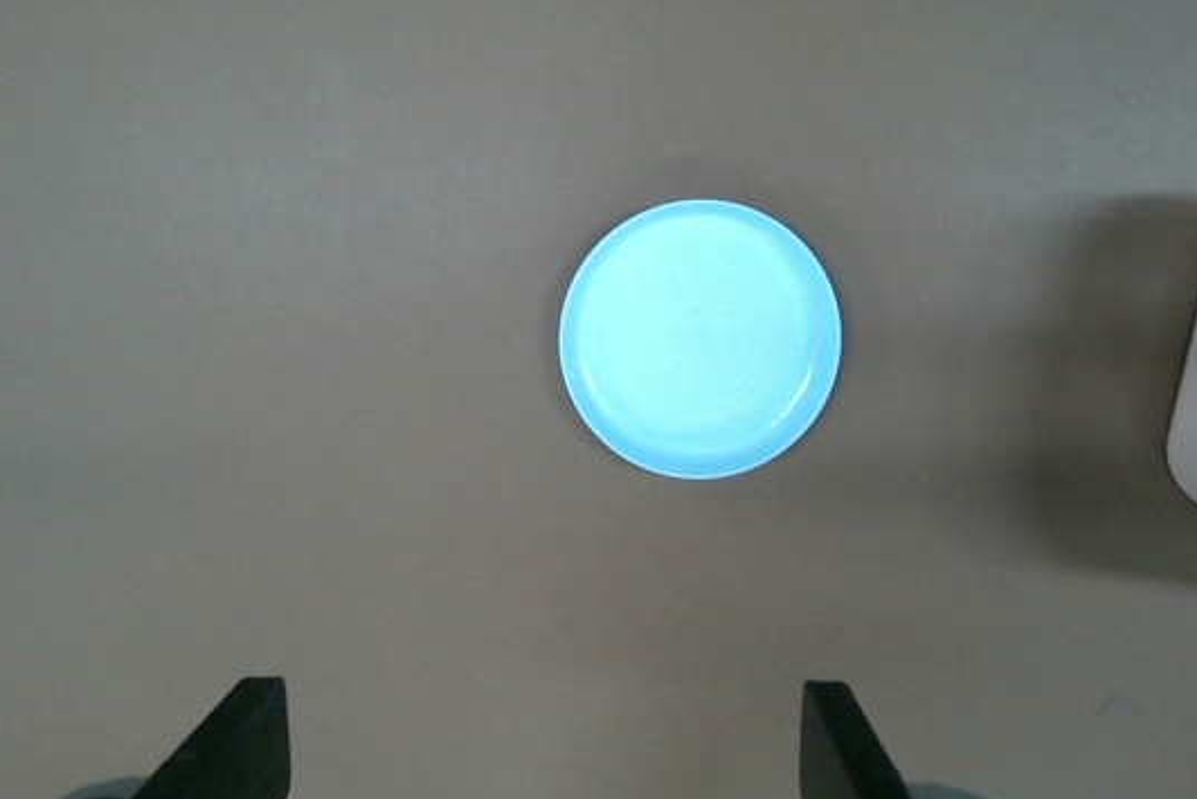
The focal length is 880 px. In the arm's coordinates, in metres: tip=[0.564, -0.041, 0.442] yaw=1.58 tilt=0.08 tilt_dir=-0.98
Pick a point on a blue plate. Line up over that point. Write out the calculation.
Blue plate: at (698, 338)
Going straight down, the gripper lands at: (625, 407)
Offset right in the image ≈ 0.050 m
Offset up in the image ≈ 0.047 m
Image right, in the arm's axes = (cos(yaw), sin(yaw)) = (cos(1.58), sin(1.58)) = (-0.009, 1.000)
Image up, in the arm's axes = (-sin(yaw), cos(yaw)) = (-1.000, -0.009)
Move = offset right × image right + offset up × image up = 0.050 × (-0.009, 1.000) + 0.047 × (-1.000, -0.009) = (-0.047, 0.050) m
Target = tip + move = (0.564, -0.041) + (-0.047, 0.050) = (0.517, 0.009) m
Distance to move = √((-0.047)² + 0.050²) = 0.069 m
Already lined up (within 0.02 m)? 0.069 ≥ 0.02, so no
